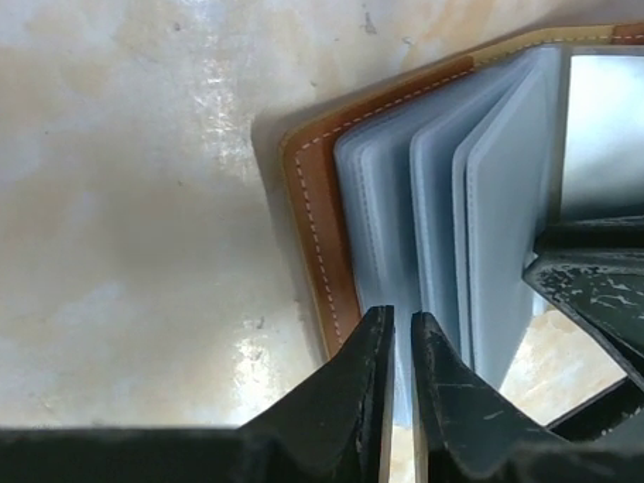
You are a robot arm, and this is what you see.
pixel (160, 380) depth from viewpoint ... 0.146 meters
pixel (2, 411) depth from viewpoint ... 0.129 meters
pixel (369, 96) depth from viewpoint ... 0.139 meters
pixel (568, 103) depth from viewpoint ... 0.160 meters
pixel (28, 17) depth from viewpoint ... 0.103 meters
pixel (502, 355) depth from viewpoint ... 0.178 meters
